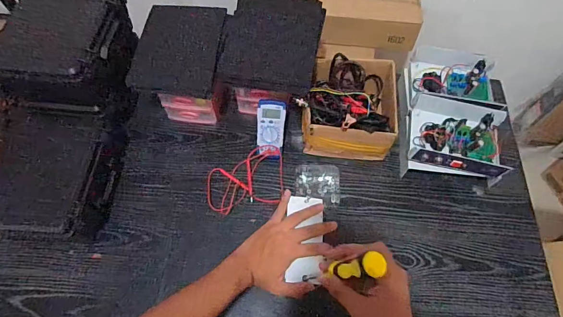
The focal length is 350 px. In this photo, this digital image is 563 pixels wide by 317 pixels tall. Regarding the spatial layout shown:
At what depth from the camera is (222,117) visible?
883 millimetres

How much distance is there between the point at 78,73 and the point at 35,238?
362 mm

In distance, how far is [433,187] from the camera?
0.815 meters

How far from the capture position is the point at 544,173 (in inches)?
61.23

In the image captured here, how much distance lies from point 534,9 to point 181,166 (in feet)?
4.823

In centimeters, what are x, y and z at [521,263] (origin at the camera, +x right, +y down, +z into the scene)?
(51.1, 22.3, 74.3)

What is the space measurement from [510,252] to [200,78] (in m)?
0.811

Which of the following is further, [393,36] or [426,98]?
[393,36]

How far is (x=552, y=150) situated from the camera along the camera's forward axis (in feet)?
5.016

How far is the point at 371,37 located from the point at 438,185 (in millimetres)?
553

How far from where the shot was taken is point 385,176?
827 mm

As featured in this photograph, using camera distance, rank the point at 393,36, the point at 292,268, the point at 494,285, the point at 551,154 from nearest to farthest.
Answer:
the point at 292,268, the point at 494,285, the point at 393,36, the point at 551,154

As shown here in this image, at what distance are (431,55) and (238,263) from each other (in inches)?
26.76

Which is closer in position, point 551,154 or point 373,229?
point 373,229

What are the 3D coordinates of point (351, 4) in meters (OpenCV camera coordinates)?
(0.222, -0.490, 1.110)

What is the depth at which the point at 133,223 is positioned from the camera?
2.577ft

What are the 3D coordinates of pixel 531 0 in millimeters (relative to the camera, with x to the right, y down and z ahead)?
(976, -619, 1367)

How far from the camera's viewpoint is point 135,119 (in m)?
0.825

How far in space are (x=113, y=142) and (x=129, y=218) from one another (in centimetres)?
17.6

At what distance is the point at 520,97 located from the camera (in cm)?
150.3

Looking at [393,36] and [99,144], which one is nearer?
[99,144]

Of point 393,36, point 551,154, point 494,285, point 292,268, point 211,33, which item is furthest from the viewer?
point 551,154

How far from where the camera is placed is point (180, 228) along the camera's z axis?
0.787m
